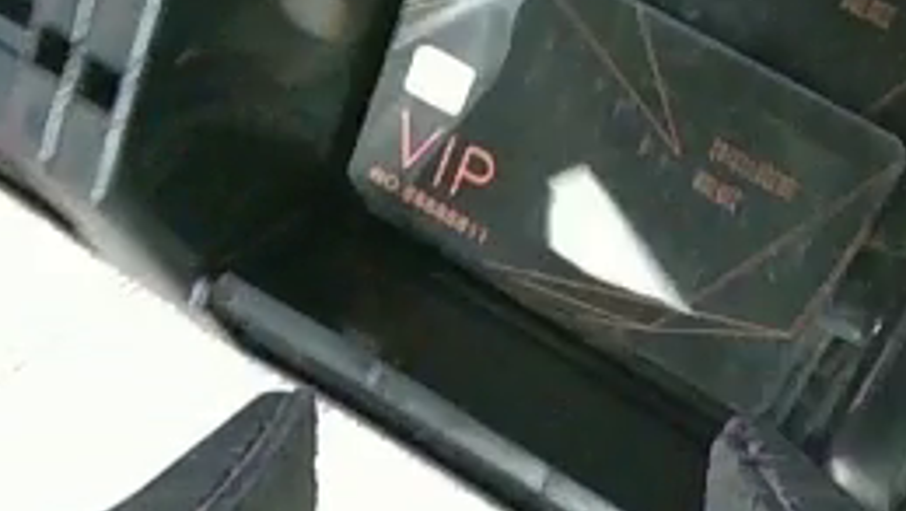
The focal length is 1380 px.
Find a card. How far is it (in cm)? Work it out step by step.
Position in the image: (669, 201)
Edges: (390, 50), (831, 286)
Apparent span = √((831 − 390)² + (286 − 50)²) = 500 px
True span ≈ 8.4 cm
Depth = focal length × true span ÷ apparent span = 1380 × 8.4 ÷ 500 = 23.2 cm
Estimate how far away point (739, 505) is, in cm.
12.5
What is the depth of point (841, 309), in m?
0.215
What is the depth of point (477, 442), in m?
0.213
